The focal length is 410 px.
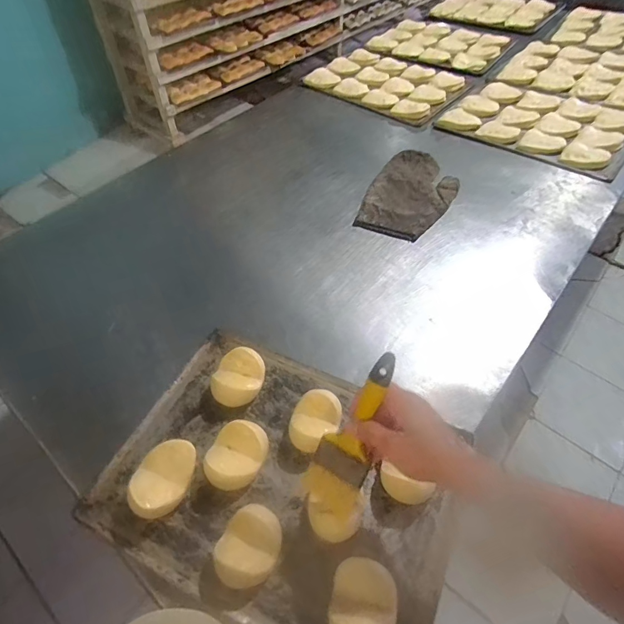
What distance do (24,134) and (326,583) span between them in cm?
263.2

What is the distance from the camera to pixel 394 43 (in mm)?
1476

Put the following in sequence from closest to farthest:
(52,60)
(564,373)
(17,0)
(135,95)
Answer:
(564,373) < (17,0) < (52,60) < (135,95)

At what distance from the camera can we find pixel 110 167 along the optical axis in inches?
94.92

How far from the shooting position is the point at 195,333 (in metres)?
0.72

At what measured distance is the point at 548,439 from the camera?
137.1cm

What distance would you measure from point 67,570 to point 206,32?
97.42 inches

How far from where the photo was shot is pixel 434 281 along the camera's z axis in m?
0.78

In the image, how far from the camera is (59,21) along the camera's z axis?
200.7 cm

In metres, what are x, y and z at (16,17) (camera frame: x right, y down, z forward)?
(-1.366, -1.363, 1.886)

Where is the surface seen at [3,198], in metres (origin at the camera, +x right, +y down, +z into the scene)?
(-1.730, -0.634, 2.281)

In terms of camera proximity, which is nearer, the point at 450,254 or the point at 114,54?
the point at 450,254

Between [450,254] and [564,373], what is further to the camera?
[564,373]

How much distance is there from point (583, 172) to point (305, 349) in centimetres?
78.2

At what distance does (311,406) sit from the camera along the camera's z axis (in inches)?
22.98

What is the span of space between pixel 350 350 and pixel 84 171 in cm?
237.6

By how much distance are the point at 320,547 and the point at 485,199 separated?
0.73 metres

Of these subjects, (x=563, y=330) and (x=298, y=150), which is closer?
(x=298, y=150)

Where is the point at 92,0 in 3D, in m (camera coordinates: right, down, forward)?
(-1.065, -1.510, 1.977)

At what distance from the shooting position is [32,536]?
1277mm

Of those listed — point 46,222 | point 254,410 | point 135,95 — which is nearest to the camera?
point 254,410

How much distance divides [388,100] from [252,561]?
1200mm

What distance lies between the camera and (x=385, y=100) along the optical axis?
119.6cm
